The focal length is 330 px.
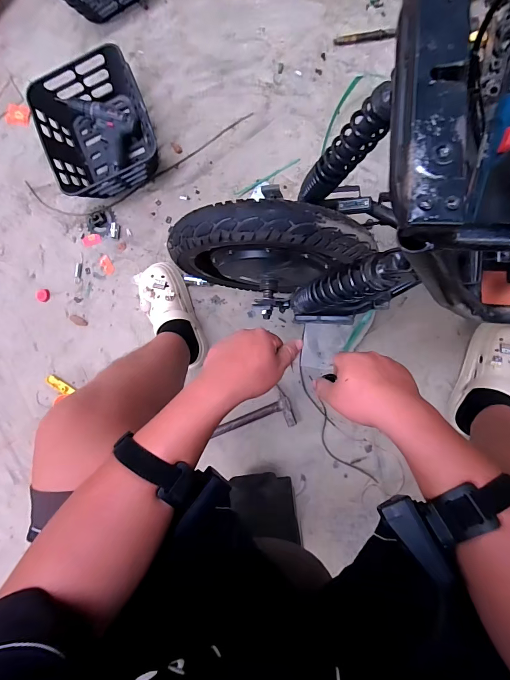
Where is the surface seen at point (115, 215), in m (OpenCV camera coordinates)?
(-0.392, -0.350, 0.933)

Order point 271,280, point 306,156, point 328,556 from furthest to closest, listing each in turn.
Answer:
1. point 306,156
2. point 328,556
3. point 271,280

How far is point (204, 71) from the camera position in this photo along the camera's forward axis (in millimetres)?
936

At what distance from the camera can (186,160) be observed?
3.033 feet

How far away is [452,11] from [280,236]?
0.915 ft

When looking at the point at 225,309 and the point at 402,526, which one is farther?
the point at 225,309

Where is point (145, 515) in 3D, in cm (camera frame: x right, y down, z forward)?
(-9.4, 15.1, 28.6)

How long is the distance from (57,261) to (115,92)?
50.9 cm

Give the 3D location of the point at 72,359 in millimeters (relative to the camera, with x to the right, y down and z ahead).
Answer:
(-514, 56, 935)

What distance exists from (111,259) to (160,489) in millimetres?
797

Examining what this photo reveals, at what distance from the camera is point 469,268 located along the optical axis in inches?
21.12

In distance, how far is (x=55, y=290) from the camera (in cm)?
94.8

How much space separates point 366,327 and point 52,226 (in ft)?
3.035

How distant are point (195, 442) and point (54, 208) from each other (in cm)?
96.5

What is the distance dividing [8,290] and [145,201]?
1.573ft

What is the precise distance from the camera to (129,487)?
0.292m

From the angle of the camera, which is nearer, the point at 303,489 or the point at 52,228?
the point at 303,489

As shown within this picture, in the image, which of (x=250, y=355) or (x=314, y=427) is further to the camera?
(x=314, y=427)

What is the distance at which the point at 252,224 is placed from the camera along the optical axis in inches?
18.53

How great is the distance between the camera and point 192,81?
3.071ft

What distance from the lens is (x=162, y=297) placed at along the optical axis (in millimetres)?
817

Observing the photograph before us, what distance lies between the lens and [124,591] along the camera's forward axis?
28.7 centimetres

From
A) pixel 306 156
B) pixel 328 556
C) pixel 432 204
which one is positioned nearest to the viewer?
pixel 432 204
